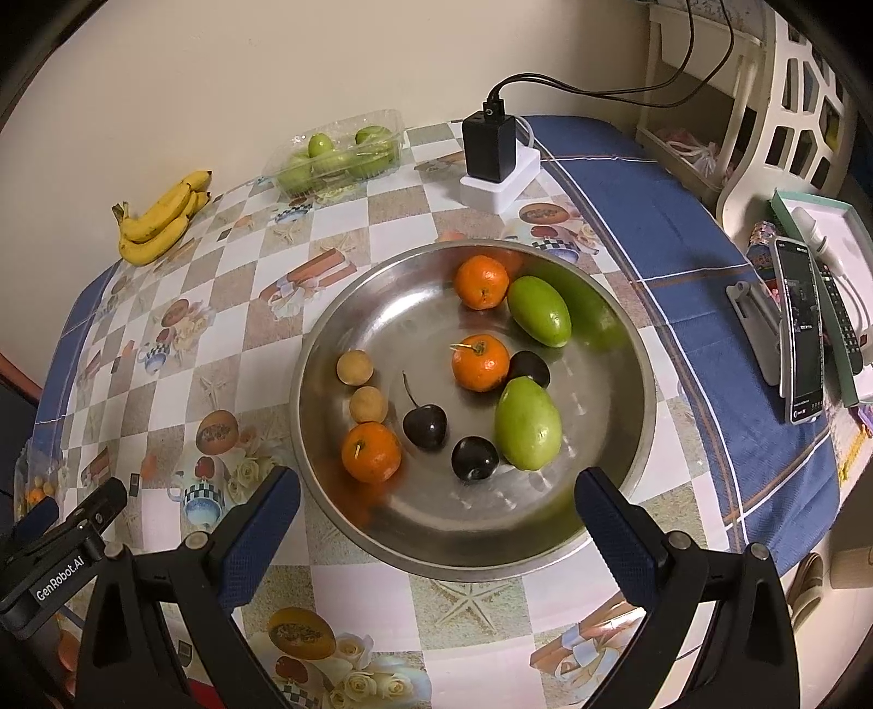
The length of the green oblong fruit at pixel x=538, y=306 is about 5.5 centimeters.
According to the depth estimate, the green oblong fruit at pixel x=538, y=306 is 21.3 centimeters from the camera.
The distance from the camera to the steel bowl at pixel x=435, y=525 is 18.8 centimeters.
